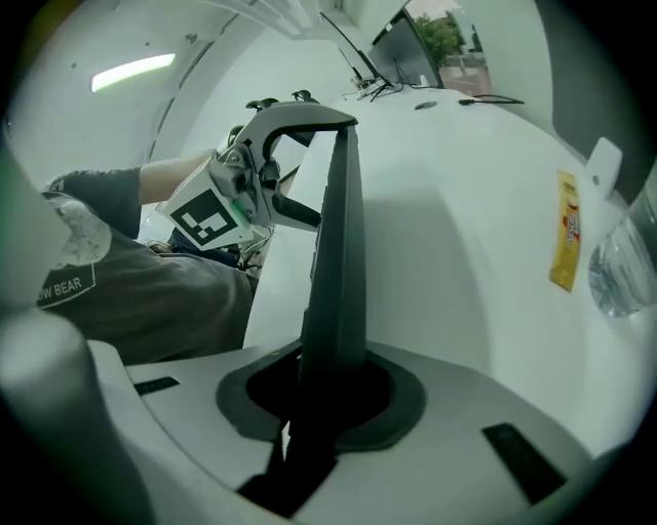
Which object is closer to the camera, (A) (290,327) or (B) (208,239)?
(B) (208,239)

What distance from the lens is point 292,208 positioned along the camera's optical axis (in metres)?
0.192

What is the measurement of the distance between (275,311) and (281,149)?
352.6cm

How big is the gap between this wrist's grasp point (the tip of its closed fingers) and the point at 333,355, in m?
0.045

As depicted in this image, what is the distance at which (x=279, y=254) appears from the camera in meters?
0.324

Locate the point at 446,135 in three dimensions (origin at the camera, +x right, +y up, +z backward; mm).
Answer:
(203, 219, -187)

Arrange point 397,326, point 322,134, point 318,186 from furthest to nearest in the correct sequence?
point 322,134
point 318,186
point 397,326

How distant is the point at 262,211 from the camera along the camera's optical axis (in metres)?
0.169

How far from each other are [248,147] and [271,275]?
0.241m

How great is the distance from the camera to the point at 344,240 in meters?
0.087

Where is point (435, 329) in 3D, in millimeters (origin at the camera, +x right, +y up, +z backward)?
(88, -57, -108)

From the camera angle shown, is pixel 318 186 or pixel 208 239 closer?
pixel 208 239

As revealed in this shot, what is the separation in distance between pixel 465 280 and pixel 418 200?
11.5 centimetres

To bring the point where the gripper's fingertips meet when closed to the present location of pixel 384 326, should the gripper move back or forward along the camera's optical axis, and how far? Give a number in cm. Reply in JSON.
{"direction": "forward", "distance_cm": 3.1}

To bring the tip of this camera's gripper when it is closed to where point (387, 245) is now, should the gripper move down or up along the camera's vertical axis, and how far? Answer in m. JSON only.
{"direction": "up", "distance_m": 0.071}

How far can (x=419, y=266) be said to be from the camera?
5.57 inches

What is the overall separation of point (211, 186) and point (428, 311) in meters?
0.215

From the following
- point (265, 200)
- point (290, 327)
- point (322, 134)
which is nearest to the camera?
point (265, 200)

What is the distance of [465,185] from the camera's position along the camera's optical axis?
140 mm

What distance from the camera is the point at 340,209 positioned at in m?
0.095

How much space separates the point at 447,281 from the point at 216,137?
4.055m

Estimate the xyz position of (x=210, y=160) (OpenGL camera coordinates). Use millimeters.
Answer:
(-100, 85, -98)

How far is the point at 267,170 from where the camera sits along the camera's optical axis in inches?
5.45

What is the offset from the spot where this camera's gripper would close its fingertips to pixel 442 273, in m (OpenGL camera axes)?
(0.111, 0.042, -0.018)

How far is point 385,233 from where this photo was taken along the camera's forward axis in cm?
18.4

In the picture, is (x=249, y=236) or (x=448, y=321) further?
(x=249, y=236)

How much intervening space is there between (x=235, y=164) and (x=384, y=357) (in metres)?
0.182
